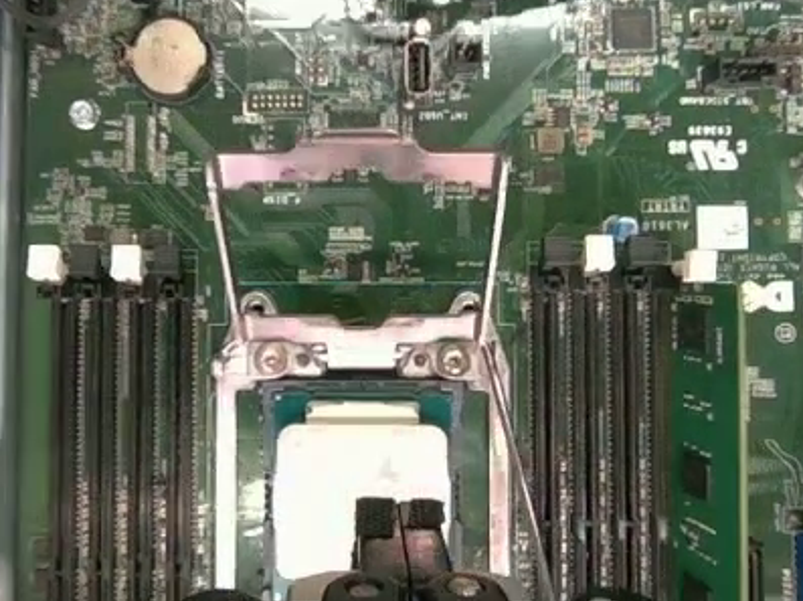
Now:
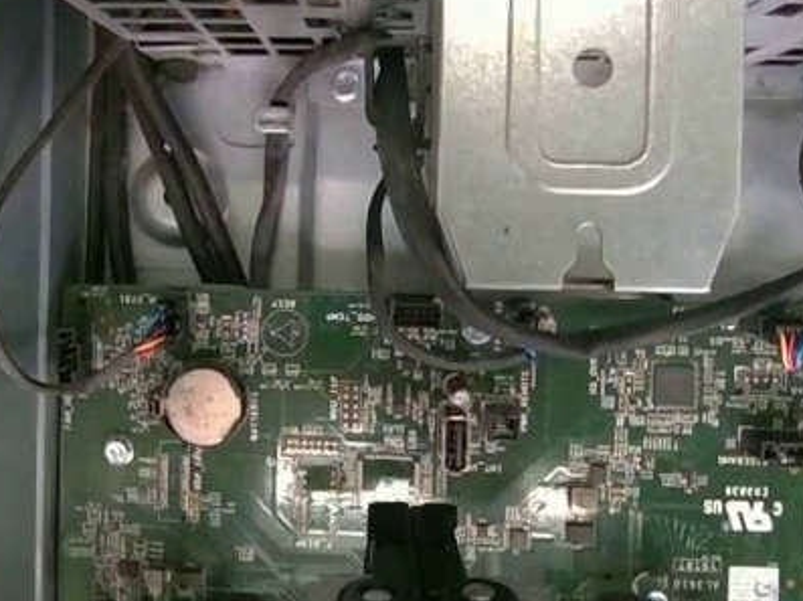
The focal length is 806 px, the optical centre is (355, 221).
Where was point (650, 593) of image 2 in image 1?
[620, 236]
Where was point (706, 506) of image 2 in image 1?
[671, 147]
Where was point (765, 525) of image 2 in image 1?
[730, 163]
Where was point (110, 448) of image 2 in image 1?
[76, 113]
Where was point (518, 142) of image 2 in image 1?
out of view
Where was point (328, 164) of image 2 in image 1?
out of view
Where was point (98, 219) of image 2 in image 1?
out of view
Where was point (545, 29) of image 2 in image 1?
out of view
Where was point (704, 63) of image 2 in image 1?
out of view
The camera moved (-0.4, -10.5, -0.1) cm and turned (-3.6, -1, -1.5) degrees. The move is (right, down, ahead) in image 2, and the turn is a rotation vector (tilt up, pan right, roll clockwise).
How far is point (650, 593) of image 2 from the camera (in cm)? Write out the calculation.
Same point in image 1: (620, 236)
Lens distortion: small
Corrected for the turn = (620, 236) rotated by (3.6, 1, 1.5) degrees = (636, 192)
Disparity in y = 192 - 593 = -401 px
Pixels from centre = 192 - 221 = -29 px
Depth = (focal length * move down - pixels from centre * move ahead) / disparity = (806 * (-10.5) - (-29) * (-0.1)) / (-401) = (-8463 - 2.9) / (-401) = -8465.9 / (-401) = 21.1 cm
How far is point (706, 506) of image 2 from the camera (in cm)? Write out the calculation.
Same point in image 1: (671, 147)
Lens distortion: small
Corrected for the turn = (671, 147) rotated by (3.6, 1, 1.5) degrees = (692, 103)
Disparity in y = 103 - 506 = -403 px
Pixels from centre = 103 - 221 = -118 px
Depth = (focal length * move down - pixels from centre * move ahead) / disparity = (806 * (-10.5) - (-118) * (-0.1)) / (-403) = (-8463 - 11.8) / (-403) = -8474.8 / (-403) = 21.0 cm
